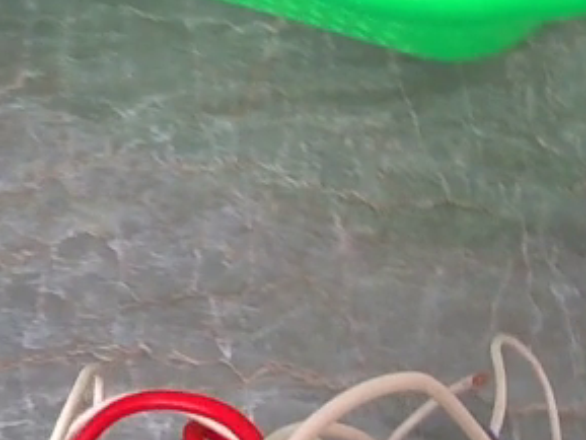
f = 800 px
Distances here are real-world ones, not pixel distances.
point-to-point distance point [280, 398]–point [295, 224] = 5.1 cm
lens-to-point [248, 53] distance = 25.4 cm
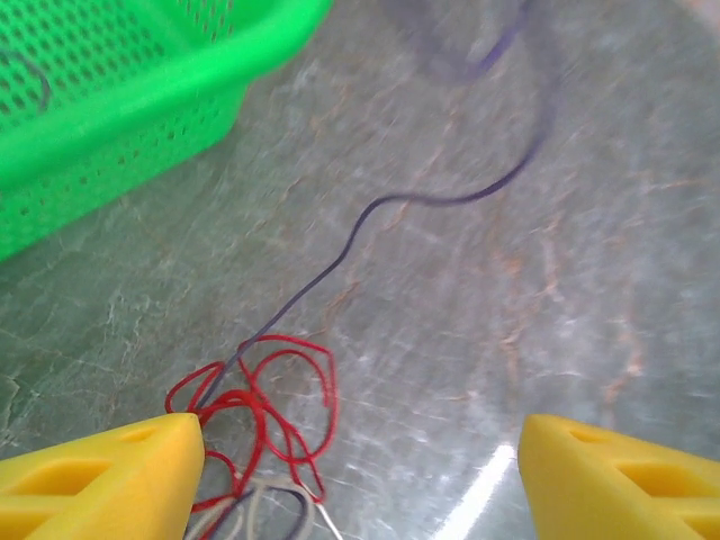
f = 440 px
point-to-point distance point [674, 369]–point [113, 282] = 30.7 cm
lens-to-point [455, 91] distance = 28.7 cm
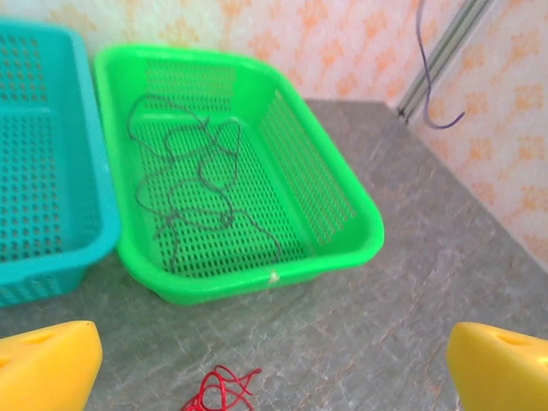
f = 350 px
point-to-point distance point [274, 15]–point [219, 386] = 52.5 cm
lens-to-point [88, 130] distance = 31.8 cm
